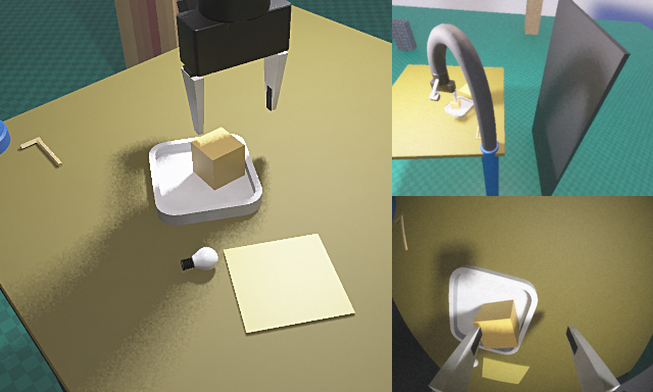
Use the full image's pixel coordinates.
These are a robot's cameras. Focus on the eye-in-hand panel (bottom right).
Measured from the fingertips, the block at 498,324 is 3.0 cm away.
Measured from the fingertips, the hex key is 26.0 cm away.
